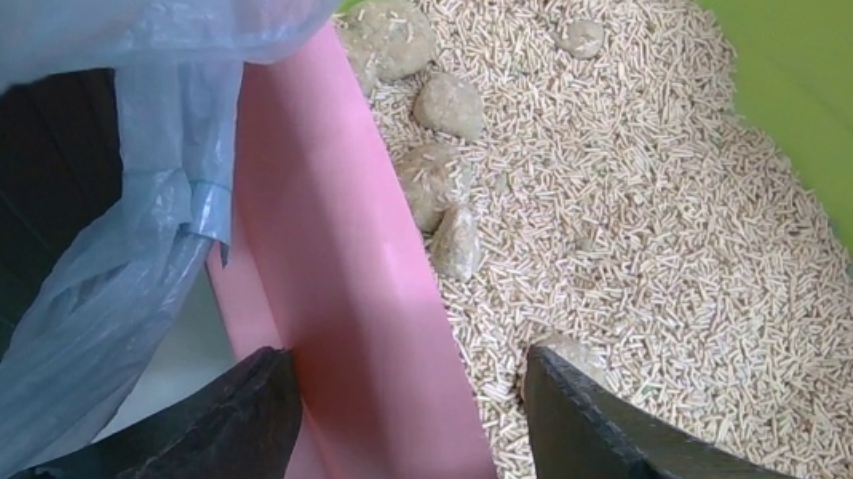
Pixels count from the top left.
Is the bag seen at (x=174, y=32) within a radius of 7 inches around the gripper fingertips? (Y/N)
=> Y
